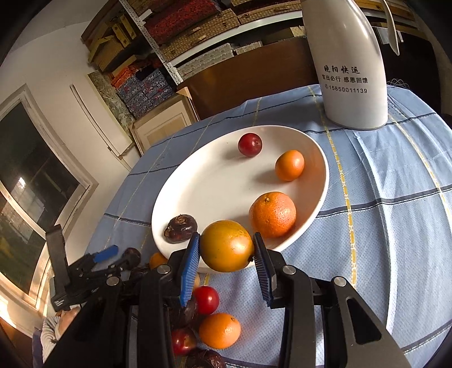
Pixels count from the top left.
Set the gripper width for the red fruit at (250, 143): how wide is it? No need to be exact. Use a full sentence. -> The red fruit at (250, 143) measures 4 cm across.
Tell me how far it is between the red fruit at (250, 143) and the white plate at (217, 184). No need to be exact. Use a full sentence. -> The actual distance between the red fruit at (250, 143) and the white plate at (217, 184) is close to 8 cm.
